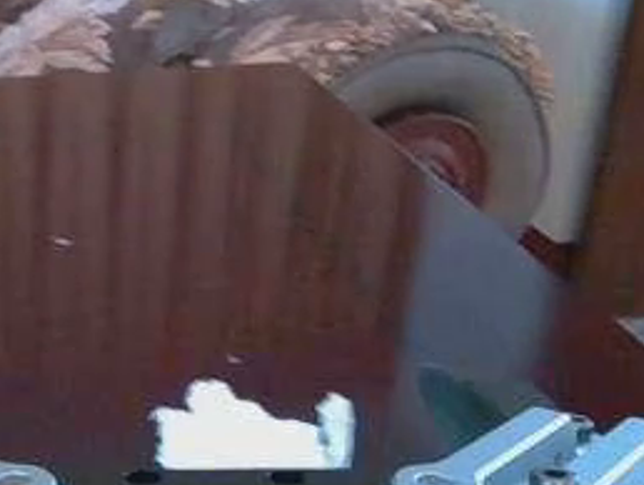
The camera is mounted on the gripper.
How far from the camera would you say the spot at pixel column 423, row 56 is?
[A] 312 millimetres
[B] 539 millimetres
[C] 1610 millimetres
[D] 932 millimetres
[D]
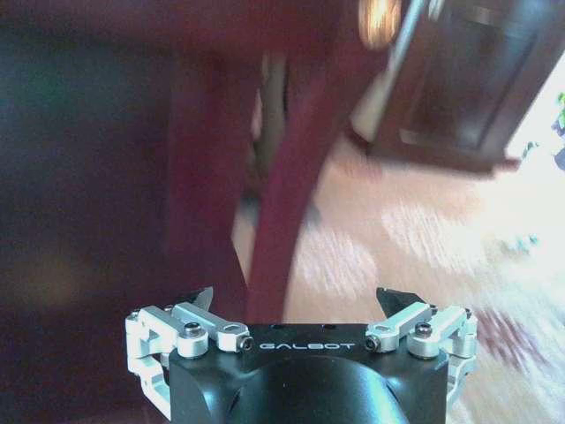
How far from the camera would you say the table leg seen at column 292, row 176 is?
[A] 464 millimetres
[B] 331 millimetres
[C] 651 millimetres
[A]
